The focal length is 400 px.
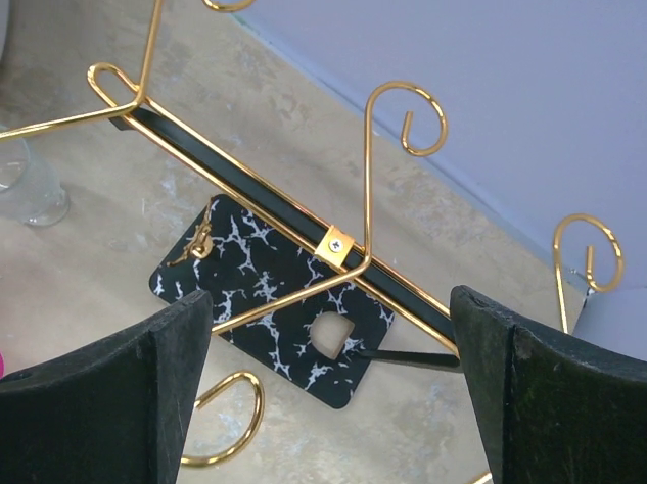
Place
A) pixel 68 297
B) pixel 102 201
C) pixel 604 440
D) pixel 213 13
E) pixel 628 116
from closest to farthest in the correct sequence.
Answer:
pixel 604 440
pixel 628 116
pixel 68 297
pixel 102 201
pixel 213 13

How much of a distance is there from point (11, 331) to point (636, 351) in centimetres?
74.3

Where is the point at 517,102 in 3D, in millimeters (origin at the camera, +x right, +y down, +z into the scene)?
(219, -157, 445)

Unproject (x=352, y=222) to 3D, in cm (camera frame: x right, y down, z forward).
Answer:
(3.8, -2.6, 53.1)

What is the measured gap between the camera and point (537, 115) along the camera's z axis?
1.461 feet

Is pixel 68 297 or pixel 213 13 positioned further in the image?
pixel 213 13

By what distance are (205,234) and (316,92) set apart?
25.8 centimetres

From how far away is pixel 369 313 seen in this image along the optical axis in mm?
488

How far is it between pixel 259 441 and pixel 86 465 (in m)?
0.411

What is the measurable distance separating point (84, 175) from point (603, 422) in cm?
52.3

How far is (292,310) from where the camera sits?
466 millimetres

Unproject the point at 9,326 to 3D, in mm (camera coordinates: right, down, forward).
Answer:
(-321, 86, 411)

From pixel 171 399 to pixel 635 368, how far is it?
10.9cm

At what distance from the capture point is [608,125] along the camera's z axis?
0.409 meters

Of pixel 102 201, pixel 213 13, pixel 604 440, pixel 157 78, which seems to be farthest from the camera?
pixel 213 13

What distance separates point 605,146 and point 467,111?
0.156 metres

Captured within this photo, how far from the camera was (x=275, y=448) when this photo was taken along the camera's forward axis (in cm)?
44.5

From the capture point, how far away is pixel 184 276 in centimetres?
44.7

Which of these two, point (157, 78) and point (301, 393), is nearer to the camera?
point (301, 393)

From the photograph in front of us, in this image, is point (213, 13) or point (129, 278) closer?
point (129, 278)

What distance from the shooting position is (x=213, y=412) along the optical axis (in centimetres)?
43.9

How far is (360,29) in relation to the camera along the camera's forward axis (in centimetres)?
48.2

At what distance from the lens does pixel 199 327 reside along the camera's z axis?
0.136 m
